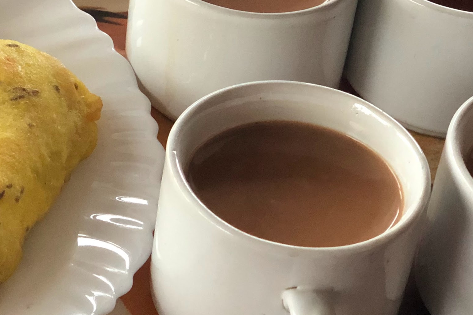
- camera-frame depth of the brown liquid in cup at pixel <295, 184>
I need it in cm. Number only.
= 45.5
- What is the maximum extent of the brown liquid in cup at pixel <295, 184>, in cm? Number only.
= 6.3
